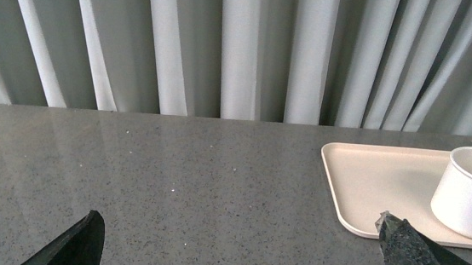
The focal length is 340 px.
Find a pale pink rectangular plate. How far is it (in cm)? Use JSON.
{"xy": [372, 179], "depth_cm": 53.0}
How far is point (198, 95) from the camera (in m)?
0.715
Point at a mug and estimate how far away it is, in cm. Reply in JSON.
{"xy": [456, 203], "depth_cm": 40.2}
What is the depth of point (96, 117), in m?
0.723
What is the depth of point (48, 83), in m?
0.718
